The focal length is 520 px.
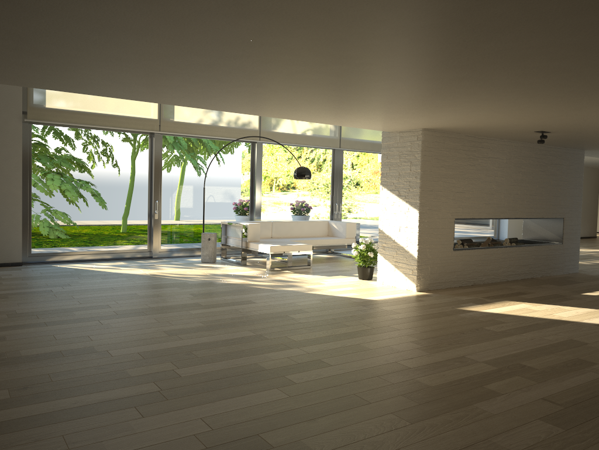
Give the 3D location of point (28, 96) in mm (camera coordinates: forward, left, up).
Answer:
(7366, 3842, 1720)

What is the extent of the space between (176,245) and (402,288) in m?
4.20

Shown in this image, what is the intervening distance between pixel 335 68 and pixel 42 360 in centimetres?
270

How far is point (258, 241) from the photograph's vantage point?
8208 millimetres

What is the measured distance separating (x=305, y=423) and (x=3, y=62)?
2985 millimetres

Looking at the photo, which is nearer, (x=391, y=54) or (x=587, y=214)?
(x=391, y=54)

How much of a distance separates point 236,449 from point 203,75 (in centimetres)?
247

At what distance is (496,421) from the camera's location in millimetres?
2655

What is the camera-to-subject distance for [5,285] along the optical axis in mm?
5985

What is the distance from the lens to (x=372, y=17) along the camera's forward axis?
2382 millimetres

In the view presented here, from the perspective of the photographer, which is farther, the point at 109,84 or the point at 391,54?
the point at 109,84

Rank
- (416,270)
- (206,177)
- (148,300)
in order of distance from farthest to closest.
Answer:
(206,177)
(416,270)
(148,300)

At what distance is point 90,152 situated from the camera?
811 cm

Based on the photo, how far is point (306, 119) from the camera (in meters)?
5.70

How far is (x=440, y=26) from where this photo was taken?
2480mm

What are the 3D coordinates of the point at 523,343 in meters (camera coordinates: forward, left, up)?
(4.11, -1.77, -0.99)

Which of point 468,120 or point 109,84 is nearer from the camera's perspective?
point 109,84

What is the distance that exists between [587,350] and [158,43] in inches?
147

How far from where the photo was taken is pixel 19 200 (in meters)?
7.39

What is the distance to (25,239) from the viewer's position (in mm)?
7621

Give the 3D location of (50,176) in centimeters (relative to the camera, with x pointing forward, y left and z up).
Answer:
(780, 375, 63)

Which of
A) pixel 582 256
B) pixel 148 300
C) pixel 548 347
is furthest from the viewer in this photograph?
pixel 582 256

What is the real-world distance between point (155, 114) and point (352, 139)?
415 centimetres
